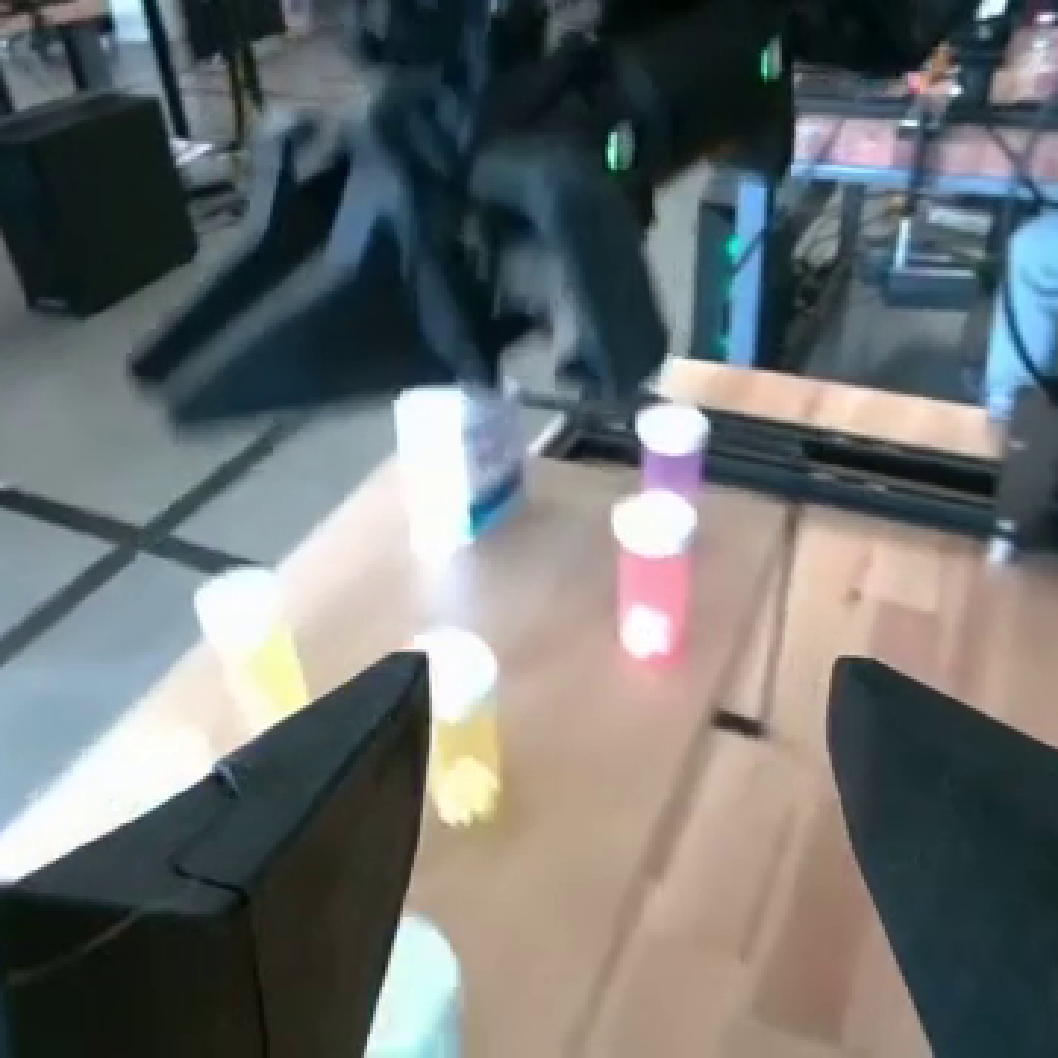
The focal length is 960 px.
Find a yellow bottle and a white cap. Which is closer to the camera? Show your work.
Yellow bottle: at (468, 768), depth ≈ 28.7 cm
White cap: at (656, 518), depth ≈ 32.7 cm
Comparison: 28.7 < 32.7
Closer: yellow bottle
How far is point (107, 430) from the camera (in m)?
2.401
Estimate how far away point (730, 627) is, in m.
0.368
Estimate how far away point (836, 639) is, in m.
0.573
